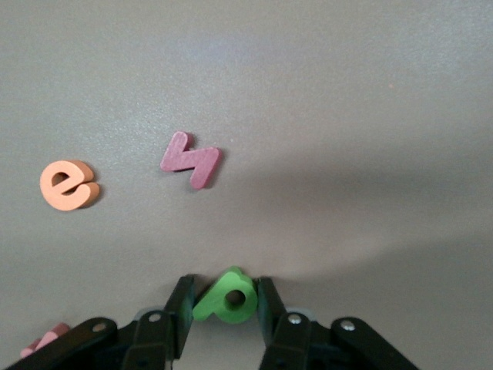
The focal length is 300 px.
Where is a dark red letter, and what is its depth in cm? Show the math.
Location: (192, 159)
Edges: (166, 148), (214, 172)
Size in pixels = √((214 − 166)² + (172 − 148)²) = 54 px
True size ≈ 2.6 cm
Depth = focal length × true size / size in pixels = 300 × 2.6 / 54 = 14.4 cm
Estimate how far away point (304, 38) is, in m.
0.14
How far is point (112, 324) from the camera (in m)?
0.11
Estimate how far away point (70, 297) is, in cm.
16.5
